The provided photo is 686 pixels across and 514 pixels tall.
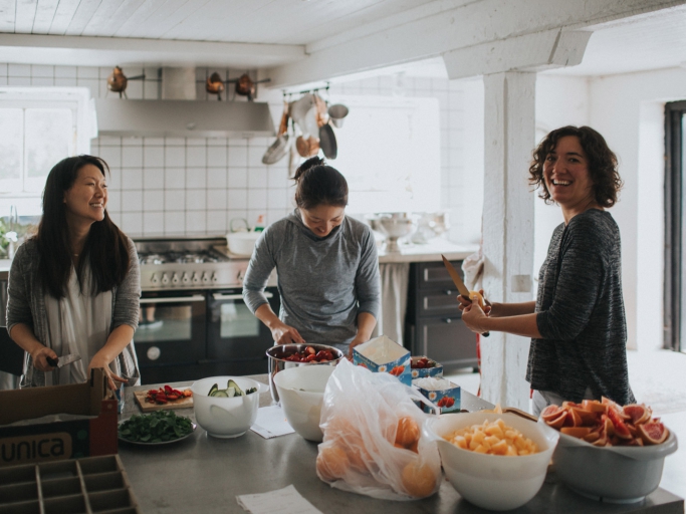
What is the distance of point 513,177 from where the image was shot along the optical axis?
300cm

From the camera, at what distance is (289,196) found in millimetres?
5171

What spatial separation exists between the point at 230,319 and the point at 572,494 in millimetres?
3138

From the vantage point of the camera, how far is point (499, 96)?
295 centimetres

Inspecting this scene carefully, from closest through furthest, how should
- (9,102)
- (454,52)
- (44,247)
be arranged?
1. (44,247)
2. (454,52)
3. (9,102)

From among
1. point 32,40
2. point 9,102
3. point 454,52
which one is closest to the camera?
point 454,52

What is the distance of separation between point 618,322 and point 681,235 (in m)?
3.96

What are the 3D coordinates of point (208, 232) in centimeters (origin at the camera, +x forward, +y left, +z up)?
(502, 94, 17)

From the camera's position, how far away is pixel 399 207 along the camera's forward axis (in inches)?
221

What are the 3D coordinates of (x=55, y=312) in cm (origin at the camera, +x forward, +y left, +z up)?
(224, 90, -17)

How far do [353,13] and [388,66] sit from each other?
0.38 metres

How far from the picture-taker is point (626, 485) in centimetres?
144

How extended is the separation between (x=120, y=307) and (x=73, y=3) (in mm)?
1591

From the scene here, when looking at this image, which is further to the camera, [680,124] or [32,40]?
[680,124]

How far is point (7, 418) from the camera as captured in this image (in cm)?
167

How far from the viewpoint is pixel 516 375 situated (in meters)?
3.12

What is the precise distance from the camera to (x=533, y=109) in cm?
298

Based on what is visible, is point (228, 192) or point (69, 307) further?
point (228, 192)

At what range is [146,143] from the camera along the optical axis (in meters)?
4.80

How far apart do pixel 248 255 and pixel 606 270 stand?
2897 mm

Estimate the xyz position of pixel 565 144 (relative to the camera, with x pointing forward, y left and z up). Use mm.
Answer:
(2085, -642, 325)

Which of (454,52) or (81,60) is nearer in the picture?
(454,52)

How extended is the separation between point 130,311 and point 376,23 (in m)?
2.00
